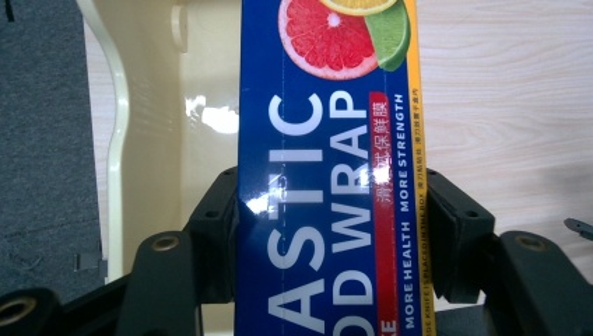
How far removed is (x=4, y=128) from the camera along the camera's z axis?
0.91m

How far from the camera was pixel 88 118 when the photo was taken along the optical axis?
94.1 cm

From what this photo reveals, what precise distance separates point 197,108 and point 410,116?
0.33 m

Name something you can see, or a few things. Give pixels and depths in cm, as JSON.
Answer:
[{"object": "box", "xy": [329, 174], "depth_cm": 8.4}]

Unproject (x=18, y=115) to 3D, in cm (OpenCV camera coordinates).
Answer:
(-84.3, -16.0, 91.5)

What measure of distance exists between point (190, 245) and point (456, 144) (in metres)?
0.44

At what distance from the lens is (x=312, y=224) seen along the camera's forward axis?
8.2 centimetres

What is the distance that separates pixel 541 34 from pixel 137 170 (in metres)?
0.57

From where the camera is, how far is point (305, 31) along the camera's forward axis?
0.295ft

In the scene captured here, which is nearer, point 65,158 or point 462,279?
point 462,279

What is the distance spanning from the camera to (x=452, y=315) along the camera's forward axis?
0.44 metres

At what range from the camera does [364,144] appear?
8.6 centimetres

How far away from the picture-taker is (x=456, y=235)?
0.239 ft

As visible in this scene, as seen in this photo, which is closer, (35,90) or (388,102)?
(388,102)

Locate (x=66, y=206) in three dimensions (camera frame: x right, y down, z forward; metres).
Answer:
(-0.717, 0.119, 0.938)

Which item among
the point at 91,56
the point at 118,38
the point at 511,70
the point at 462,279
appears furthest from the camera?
the point at 511,70

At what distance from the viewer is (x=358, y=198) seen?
84 mm

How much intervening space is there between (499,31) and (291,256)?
0.51 metres
